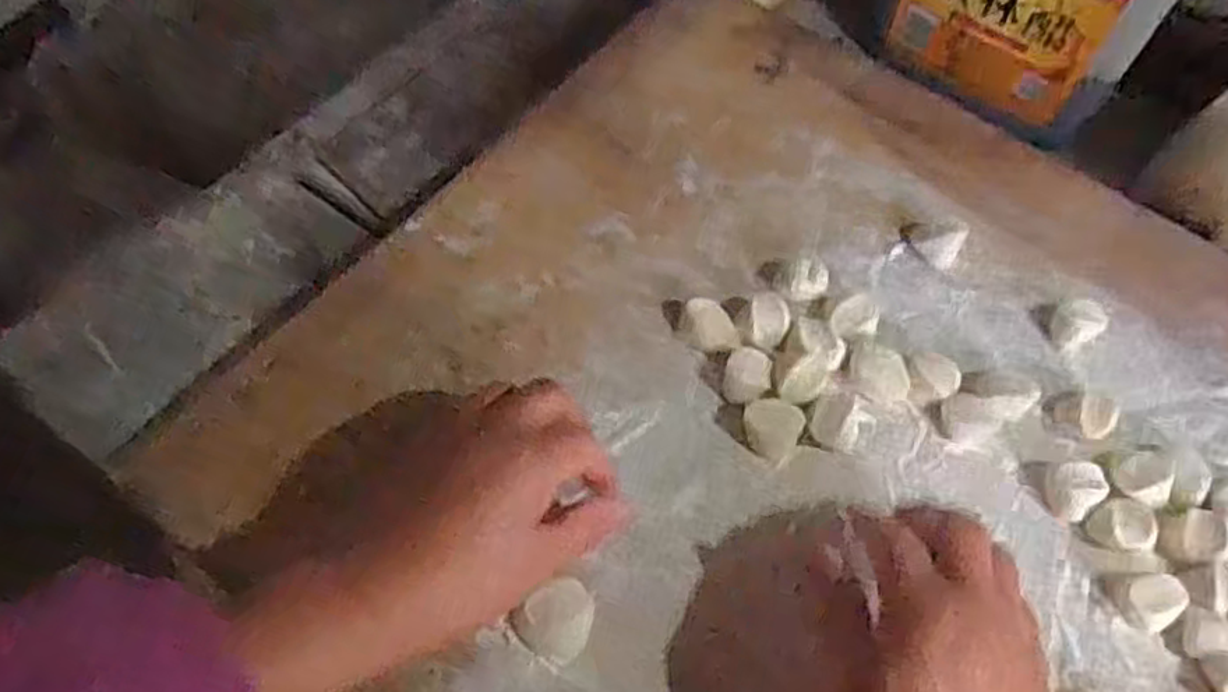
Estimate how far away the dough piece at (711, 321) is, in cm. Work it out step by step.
Edges: (683, 331), (738, 331)
Actual size ≈ 2.9 cm
Apparent size = 738 - 683 = 55 px
Focal length ≈ 940 px
Depth = focal length × actual size / apparent size = 940 × 2.9 / 55 = 49.6 cm
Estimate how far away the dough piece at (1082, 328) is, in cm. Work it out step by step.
Edges: (1047, 324), (1109, 324)
Actual size ≈ 3.2 cm
Apparent size = 1109 - 1047 = 62 px
Depth = focal length × actual size / apparent size = 940 × 3.2 / 62 = 48.5 cm
